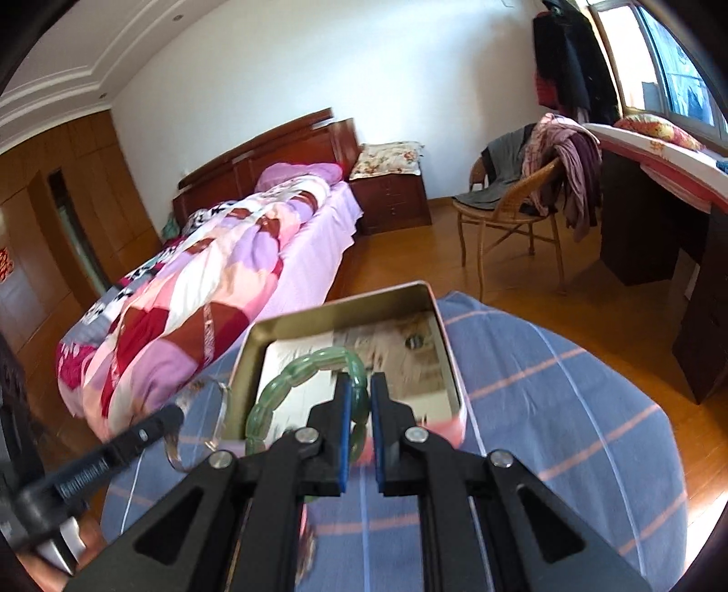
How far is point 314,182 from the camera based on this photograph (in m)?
1.559

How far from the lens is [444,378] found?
0.228 metres

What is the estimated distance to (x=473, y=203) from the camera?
1.031m

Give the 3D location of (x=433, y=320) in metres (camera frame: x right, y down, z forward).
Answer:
(0.078, 0.010, 0.274)

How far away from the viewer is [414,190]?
6.005 ft

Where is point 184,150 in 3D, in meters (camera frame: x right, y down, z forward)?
(-1.788, -1.688, 2.159)

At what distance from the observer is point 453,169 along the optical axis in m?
1.998

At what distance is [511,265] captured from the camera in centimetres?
131.2

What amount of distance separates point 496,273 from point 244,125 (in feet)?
7.851

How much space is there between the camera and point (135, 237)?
8.170ft

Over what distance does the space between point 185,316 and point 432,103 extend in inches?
86.86

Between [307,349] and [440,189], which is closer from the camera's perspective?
[307,349]

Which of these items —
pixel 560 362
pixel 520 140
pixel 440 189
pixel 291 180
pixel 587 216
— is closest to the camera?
pixel 560 362

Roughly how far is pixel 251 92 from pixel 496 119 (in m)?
2.100

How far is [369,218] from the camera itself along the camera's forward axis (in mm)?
2040

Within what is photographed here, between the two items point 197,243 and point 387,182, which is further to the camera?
point 387,182

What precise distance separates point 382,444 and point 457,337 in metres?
0.205

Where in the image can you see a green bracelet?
(291, 378)
